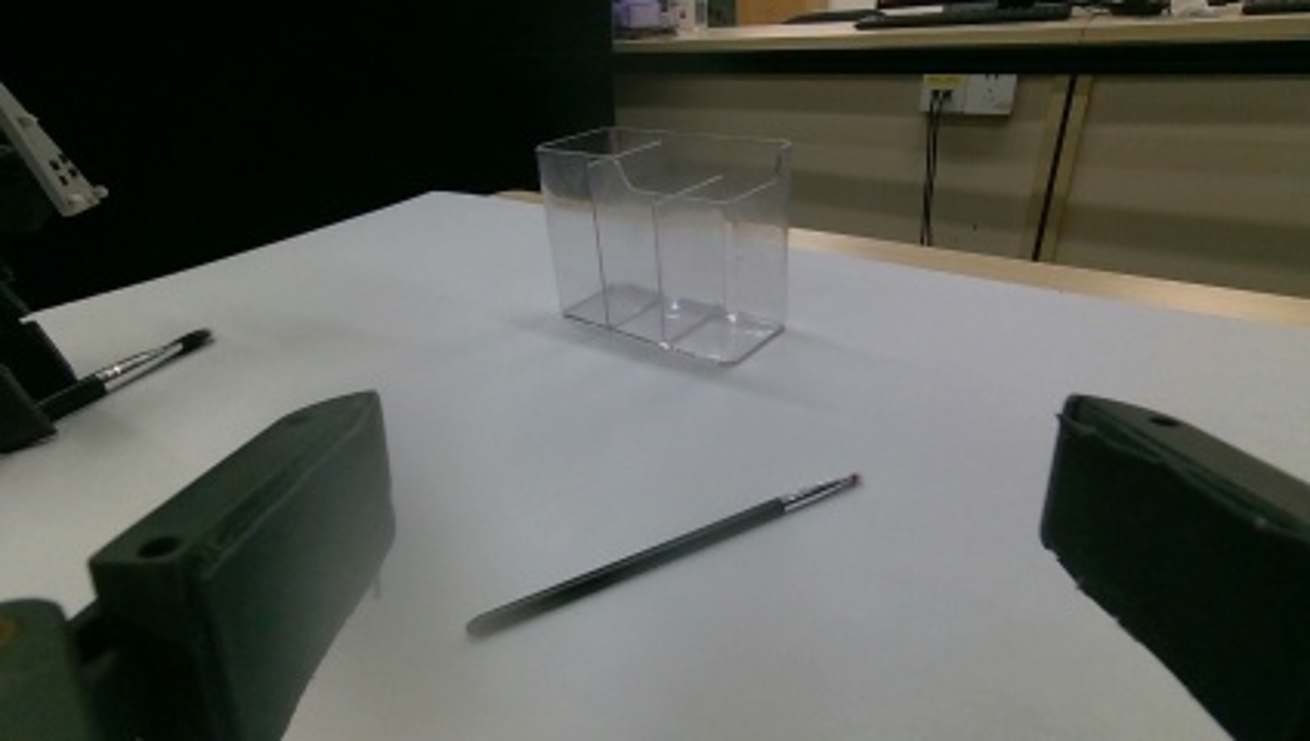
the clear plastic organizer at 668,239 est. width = 131 millimetres
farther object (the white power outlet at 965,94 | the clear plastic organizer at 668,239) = The white power outlet
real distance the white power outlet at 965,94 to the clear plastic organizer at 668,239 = 1268 millimetres
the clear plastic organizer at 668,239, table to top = 97 millimetres
